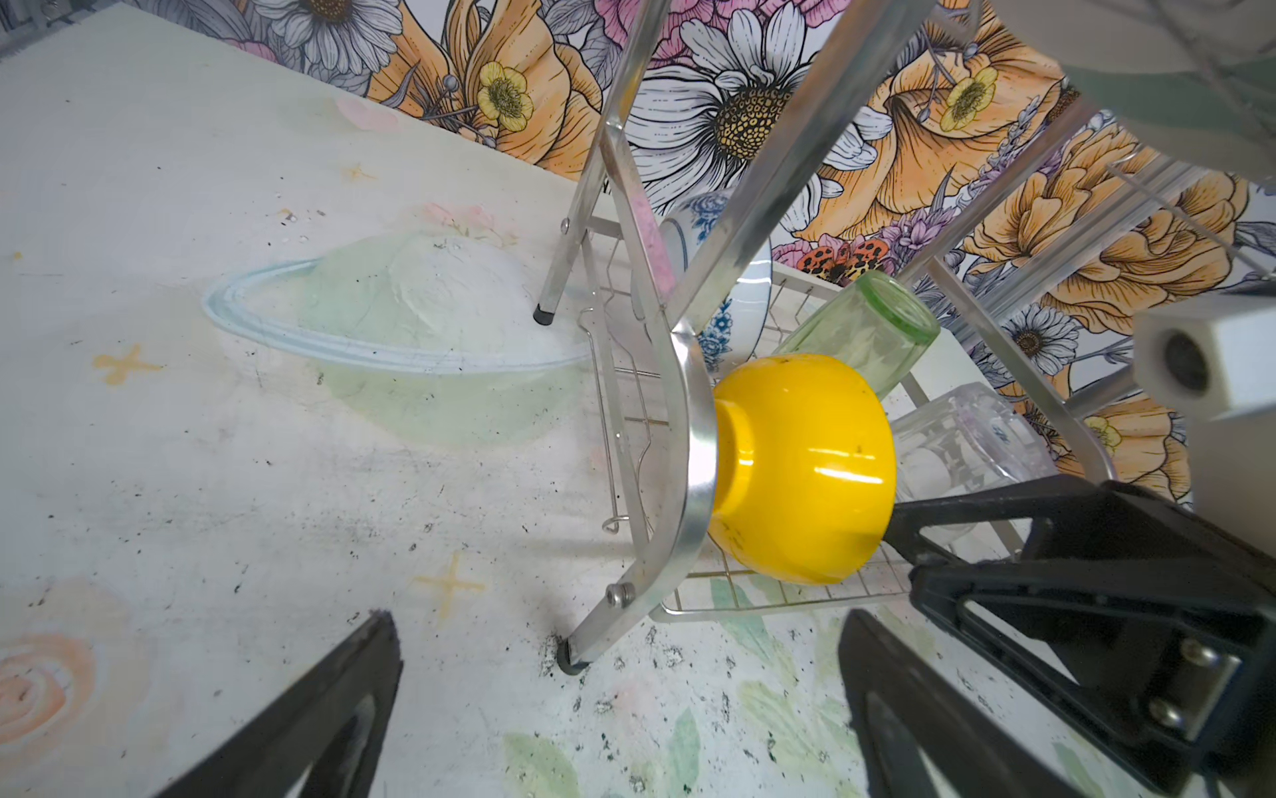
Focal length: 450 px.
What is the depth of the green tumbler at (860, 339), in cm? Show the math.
Real span ~ 6.8 cm
Endpoints: (825, 304), (900, 379)
Span in pixels = sqrt((900 - 825)**2 + (379 - 304)**2) = 106 px
Distance from the camera = focal length * real span / span in pixels = 450 * 6.8 / 106 = 28.9 cm
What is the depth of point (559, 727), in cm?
20.6
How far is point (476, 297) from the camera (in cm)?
34.4
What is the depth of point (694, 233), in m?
0.26
